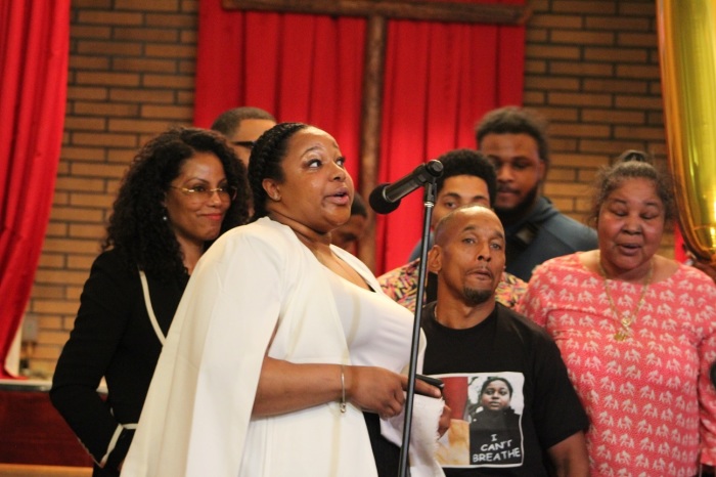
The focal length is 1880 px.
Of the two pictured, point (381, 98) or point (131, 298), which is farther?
point (381, 98)

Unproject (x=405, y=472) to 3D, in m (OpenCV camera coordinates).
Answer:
(0.10, 0.50, 4.06)

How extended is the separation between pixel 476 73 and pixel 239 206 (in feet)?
16.5

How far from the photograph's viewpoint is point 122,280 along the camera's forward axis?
5.14 m

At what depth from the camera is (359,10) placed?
10.5m

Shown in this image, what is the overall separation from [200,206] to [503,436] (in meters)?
1.13

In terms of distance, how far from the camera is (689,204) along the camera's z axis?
2.75m

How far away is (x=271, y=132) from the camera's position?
15.3 ft

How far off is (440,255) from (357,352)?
51.0 inches

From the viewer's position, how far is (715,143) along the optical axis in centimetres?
265

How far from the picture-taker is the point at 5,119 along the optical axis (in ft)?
30.0

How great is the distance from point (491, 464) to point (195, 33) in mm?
6189

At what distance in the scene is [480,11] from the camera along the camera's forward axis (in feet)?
34.5

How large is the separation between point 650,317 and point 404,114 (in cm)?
522

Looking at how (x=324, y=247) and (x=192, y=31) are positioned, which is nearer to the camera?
(x=324, y=247)

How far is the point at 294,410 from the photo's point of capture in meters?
4.08

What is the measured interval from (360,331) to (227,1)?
6368 mm

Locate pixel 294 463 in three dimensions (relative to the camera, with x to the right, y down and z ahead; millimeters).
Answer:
(-136, 479, 4009)

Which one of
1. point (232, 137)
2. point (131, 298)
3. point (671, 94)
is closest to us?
point (671, 94)

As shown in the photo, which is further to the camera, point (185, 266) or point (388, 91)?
point (388, 91)

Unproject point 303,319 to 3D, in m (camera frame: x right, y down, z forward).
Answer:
(-0.12, 0.18, 4.12)

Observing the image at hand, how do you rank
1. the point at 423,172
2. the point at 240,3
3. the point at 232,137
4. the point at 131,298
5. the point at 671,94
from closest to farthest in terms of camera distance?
1. the point at 671,94
2. the point at 423,172
3. the point at 131,298
4. the point at 232,137
5. the point at 240,3

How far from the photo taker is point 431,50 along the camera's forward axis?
10.6 meters
